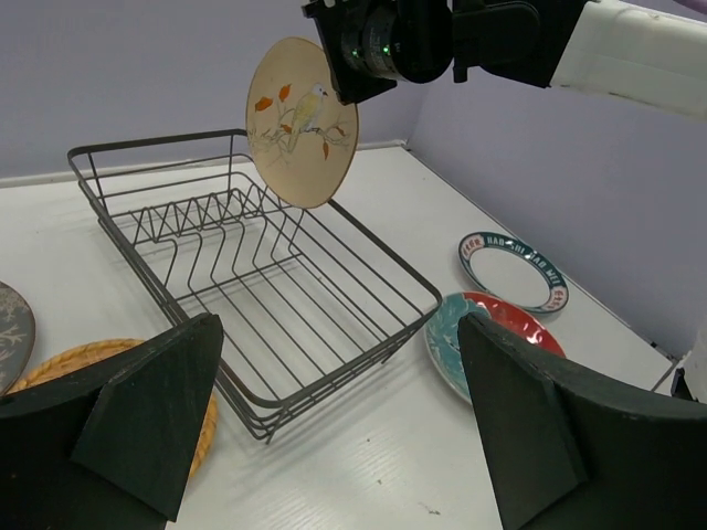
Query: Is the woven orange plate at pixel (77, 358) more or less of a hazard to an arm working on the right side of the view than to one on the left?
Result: less
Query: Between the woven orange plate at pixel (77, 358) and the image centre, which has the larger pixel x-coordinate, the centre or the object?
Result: the centre
